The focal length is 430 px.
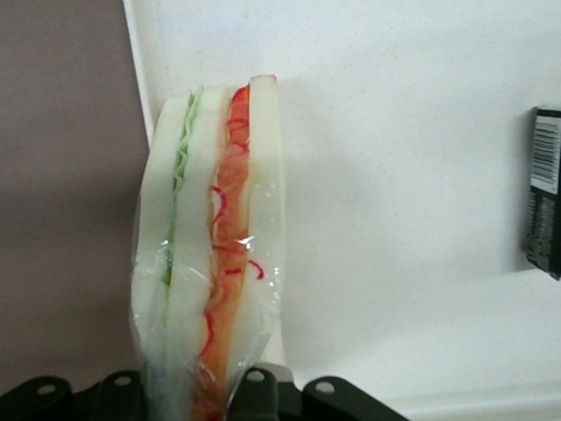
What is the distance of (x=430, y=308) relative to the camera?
220mm

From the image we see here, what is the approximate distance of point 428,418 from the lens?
0.235 m

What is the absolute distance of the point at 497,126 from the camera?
7.76 inches

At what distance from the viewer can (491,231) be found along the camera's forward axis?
0.692 ft

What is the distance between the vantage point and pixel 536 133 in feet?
0.634

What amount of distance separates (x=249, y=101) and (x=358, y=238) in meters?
0.089

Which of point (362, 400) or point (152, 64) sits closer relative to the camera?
point (362, 400)

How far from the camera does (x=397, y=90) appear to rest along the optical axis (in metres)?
0.191

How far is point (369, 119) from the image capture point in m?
0.194

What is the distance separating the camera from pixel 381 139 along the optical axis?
196 mm

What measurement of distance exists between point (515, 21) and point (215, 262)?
166 mm

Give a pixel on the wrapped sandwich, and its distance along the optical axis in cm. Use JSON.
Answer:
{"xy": [215, 255], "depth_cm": 12.2}

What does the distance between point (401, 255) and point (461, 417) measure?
0.332 feet

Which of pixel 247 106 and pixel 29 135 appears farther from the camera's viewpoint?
pixel 29 135

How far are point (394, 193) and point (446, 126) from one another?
1.50 inches

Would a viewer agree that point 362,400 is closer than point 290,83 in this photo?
Yes

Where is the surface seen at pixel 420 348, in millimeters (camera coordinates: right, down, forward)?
(73, 72, 226)

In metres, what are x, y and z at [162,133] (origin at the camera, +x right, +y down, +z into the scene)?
(-0.043, -0.028, 0.153)
